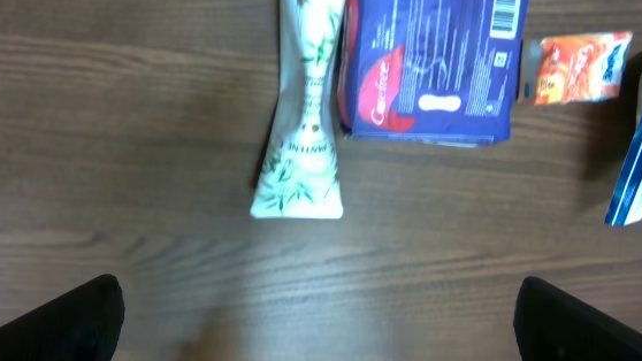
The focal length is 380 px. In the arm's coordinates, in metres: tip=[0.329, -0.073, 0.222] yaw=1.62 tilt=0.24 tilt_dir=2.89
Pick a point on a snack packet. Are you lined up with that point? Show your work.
Snack packet: pixel (572, 67)
Going straight down, the gripper lands at: (294, 153)
Gap right in the picture: about 0.214 m
Gap up in the picture: about 0.067 m
Picture right, in the arm's axes = (cos(yaw), sin(yaw)) = (cos(1.62), sin(1.62)) = (-0.049, 0.999)
Picture up, in the arm's axes = (-sin(yaw), cos(yaw)) = (-0.999, -0.049)
Move = gap right * picture right + gap up * picture up = 0.214 * (-0.049, 0.999) + 0.067 * (-0.999, -0.049) = (-0.077, 0.211) m
Goal = tip + move = (0.329, -0.073) + (-0.077, 0.211) = (0.252, 0.138) m
Distance to move = sqrt((-0.077)^2 + 0.211^2) = 0.225 m
Lined up (within 0.02 m)? 0.225 >= 0.02, so no
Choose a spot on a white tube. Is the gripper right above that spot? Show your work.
White tube: pixel (298, 192)
Going straight down, the gripper lands at: (294, 153)
Gap right in the picture: about 0.004 m
Gap up in the picture: about -0.034 m
Picture right, in the arm's axes = (cos(yaw), sin(yaw)) = (cos(1.62), sin(1.62)) = (-0.049, 0.999)
Picture up, in the arm's axes = (-sin(yaw), cos(yaw)) = (-0.999, -0.049)
Move = gap right * picture right + gap up * picture up = 0.004 * (-0.049, 0.999) + (-0.034) * (-0.999, -0.049) = (0.034, 0.006) m
Goal = tip + move = (0.329, -0.073) + (0.034, 0.006) = (0.363, -0.067) m
Distance to move = sqrt(0.034^2 + 0.006^2) = 0.035 m
Lined up (within 0.02 m)? 0.035 >= 0.02, so no
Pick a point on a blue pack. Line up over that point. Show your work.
Blue pack: pixel (436, 10)
Going straight down, the gripper lands at: (294, 153)
Gap right in the picture: about 0.092 m
Gap up in the picture: about 0.100 m
Picture right, in the arm's axes = (cos(yaw), sin(yaw)) = (cos(1.62), sin(1.62)) = (-0.049, 0.999)
Picture up, in the arm's axes = (-sin(yaw), cos(yaw)) = (-0.999, -0.049)
Move = gap right * picture right + gap up * picture up = 0.092 * (-0.049, 0.999) + 0.100 * (-0.999, -0.049) = (-0.104, 0.087) m
Goal = tip + move = (0.329, -0.073) + (-0.104, 0.087) = (0.225, 0.014) m
Distance to move = sqrt((-0.104)^2 + 0.087^2) = 0.136 m
Lined up already (within 0.02 m)? 0.136 >= 0.02, so no
